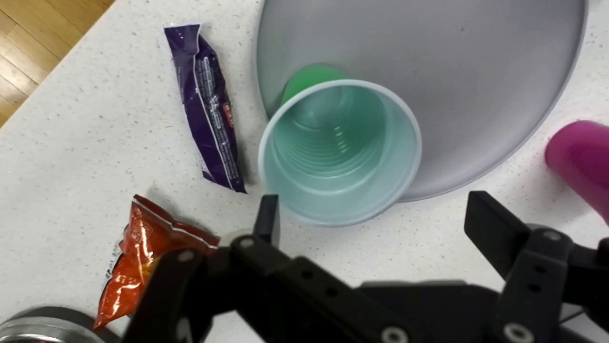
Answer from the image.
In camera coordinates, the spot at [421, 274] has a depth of 0.420 m.
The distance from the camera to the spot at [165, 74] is 0.283 m.
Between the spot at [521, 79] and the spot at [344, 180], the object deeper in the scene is the spot at [521, 79].
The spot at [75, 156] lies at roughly 0.311 m from the camera.
